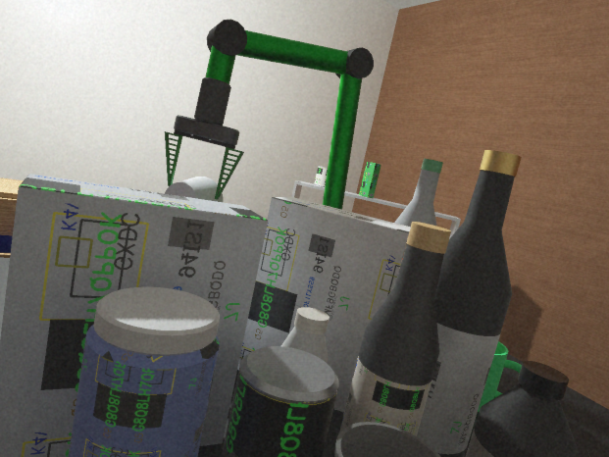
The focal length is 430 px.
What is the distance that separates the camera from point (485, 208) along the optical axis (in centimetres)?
36.2

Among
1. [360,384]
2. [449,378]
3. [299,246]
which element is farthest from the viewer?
[299,246]

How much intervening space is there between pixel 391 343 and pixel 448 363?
0.076 metres

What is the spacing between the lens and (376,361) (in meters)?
0.324

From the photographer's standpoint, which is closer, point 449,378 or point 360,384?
point 360,384

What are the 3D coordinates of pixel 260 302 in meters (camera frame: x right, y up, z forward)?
(-0.051, -0.086, 0.501)

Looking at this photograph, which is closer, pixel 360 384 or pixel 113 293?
pixel 113 293

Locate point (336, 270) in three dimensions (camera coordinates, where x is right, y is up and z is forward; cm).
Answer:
(3.5, -4.5, 46.5)

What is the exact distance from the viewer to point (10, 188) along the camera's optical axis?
63.73 inches

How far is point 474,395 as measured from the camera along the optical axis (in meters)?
0.368

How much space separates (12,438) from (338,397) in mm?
298

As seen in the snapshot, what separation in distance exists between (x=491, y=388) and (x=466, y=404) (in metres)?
0.205

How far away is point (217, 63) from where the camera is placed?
2.350ft

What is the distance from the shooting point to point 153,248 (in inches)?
12.54

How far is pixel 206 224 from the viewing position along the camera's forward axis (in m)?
0.332

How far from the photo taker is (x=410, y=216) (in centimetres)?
65.2

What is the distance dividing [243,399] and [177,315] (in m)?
0.083
